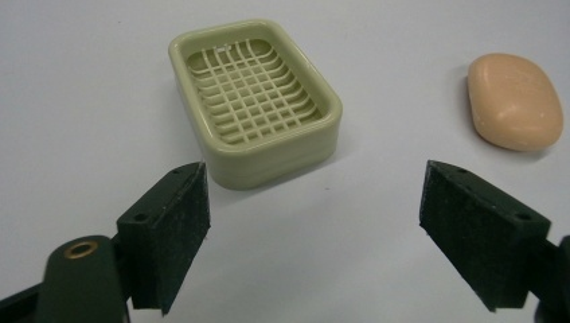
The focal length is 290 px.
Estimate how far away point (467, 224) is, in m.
0.075
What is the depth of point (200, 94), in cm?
19.3
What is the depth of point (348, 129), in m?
0.204
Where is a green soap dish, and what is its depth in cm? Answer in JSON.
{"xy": [252, 97], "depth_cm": 19.6}
